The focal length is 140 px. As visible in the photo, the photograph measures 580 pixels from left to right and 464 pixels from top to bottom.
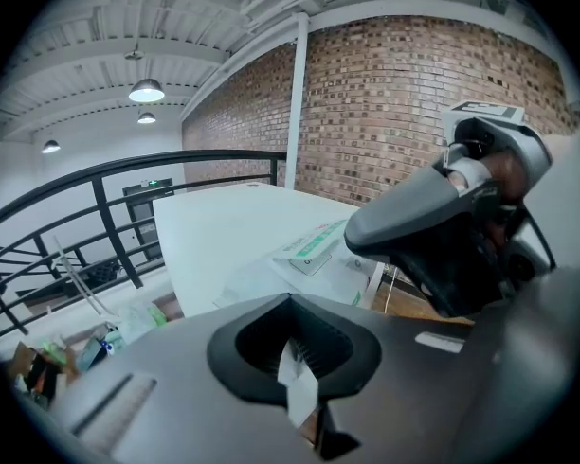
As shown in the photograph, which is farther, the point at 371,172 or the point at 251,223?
the point at 371,172

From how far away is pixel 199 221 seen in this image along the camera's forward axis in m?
0.35

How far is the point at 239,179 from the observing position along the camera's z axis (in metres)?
1.17

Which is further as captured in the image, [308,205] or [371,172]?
[371,172]

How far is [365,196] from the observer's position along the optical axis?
1.08 metres

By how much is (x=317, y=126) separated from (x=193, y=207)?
1.26 m

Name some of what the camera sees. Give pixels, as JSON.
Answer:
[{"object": "pack", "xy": [313, 257]}, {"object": "black railing", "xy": [100, 185]}]

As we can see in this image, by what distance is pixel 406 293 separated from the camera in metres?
1.06

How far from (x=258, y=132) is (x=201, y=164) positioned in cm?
257.5

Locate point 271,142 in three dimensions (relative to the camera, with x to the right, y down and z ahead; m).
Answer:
(-0.221, -1.068, 1.518)

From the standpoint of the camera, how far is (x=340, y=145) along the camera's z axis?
105.1cm

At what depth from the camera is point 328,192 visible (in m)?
1.29

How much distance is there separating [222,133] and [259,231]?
281.4 cm

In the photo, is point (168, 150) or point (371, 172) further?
point (168, 150)

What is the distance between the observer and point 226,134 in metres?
2.08

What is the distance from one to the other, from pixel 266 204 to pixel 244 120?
2005 millimetres

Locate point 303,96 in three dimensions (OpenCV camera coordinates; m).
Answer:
(0.135, -1.317, 1.051)

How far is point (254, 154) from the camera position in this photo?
3.717ft
